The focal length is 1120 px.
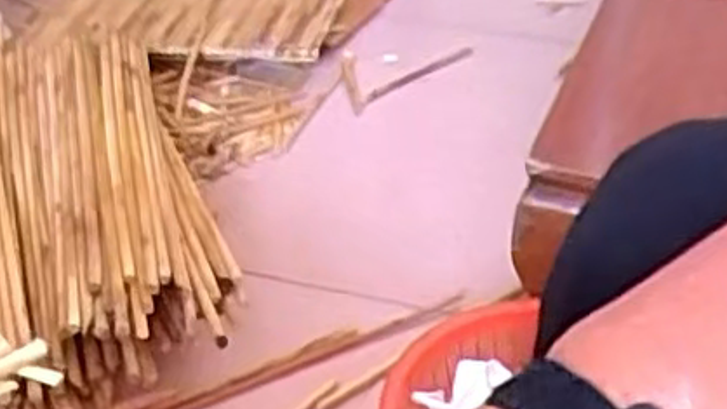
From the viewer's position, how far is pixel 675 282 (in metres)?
0.288

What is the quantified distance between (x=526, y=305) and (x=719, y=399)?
614 mm

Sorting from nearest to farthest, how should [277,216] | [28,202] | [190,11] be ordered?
[28,202] < [277,216] < [190,11]

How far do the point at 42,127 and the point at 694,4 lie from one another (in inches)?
26.01

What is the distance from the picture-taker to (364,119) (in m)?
1.327

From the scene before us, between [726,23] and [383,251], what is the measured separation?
43.3cm

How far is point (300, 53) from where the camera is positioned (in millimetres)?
1390

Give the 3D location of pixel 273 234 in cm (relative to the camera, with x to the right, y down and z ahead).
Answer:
(-9.5, 3.1, 117.9)

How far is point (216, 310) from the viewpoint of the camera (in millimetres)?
906

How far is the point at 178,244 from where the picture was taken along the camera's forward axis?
939mm

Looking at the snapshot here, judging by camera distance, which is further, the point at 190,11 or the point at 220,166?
the point at 190,11

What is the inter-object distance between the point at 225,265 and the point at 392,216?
38.4 cm

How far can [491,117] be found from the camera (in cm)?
143.3

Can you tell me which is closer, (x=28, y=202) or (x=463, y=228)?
(x=28, y=202)

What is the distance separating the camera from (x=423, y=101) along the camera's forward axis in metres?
1.395

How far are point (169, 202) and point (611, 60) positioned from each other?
42.0cm

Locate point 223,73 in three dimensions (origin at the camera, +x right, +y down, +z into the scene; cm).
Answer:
(-17.0, -15.8, 135.9)

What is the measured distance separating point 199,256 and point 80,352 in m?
0.127

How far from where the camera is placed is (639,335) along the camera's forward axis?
27.7 cm

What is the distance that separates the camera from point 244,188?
3.921 feet

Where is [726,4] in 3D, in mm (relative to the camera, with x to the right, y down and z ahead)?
(366, -202, 1134)

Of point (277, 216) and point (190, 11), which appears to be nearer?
point (277, 216)

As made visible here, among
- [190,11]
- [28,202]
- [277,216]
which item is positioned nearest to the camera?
[28,202]
